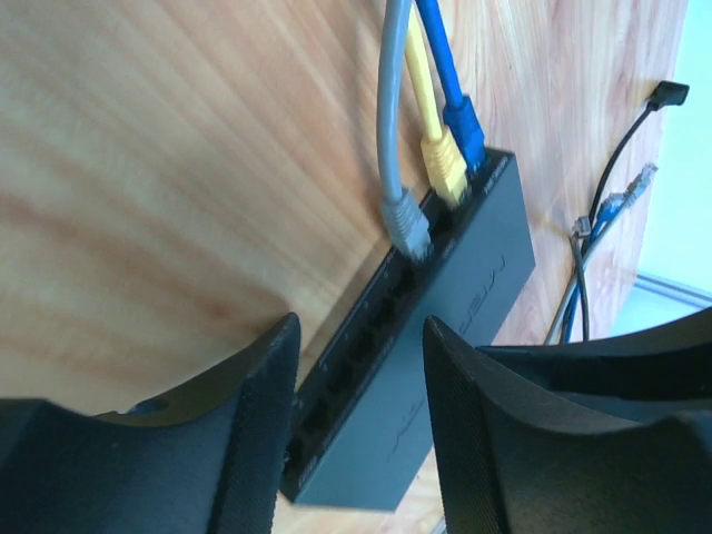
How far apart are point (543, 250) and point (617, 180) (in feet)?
0.594

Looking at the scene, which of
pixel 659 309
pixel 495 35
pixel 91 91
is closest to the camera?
pixel 91 91

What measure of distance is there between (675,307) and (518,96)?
2.882 ft

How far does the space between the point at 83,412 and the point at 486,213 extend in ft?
0.489

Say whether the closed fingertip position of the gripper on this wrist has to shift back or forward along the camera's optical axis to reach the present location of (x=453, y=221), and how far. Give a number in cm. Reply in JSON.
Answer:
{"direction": "forward", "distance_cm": 2.3}

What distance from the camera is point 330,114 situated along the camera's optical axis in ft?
0.427

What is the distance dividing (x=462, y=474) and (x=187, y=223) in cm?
8.7

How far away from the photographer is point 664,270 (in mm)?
849

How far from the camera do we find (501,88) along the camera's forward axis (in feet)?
0.658

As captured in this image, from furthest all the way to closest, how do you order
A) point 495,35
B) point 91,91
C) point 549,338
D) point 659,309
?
point 659,309 → point 549,338 → point 495,35 → point 91,91

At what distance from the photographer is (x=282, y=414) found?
118 millimetres

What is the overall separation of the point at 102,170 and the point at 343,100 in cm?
7.1

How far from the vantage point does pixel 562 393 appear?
18.5 cm

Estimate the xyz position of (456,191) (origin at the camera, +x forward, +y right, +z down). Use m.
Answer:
(0.168, 0.036, -0.030)

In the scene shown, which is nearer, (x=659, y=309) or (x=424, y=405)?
(x=424, y=405)

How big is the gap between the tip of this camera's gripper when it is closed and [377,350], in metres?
0.014

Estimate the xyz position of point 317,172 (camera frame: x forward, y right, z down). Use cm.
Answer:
(13.5, -1.4, -3.0)

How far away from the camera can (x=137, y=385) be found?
0.113m

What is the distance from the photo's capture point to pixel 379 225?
168 millimetres

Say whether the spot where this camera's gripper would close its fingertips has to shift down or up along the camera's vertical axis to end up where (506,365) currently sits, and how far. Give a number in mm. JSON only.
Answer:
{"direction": "down", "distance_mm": 25}

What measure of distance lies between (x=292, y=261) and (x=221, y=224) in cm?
3.0

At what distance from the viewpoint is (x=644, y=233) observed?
76.7 cm

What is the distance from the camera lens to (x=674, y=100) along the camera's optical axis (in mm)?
414

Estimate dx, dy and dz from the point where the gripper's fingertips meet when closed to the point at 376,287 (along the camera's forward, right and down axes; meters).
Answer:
(0.022, 0.006, -0.014)

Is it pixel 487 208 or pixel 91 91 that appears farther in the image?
pixel 487 208

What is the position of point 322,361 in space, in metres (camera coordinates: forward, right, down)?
(0.166, -0.016, 0.035)

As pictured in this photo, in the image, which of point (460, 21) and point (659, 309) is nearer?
point (460, 21)
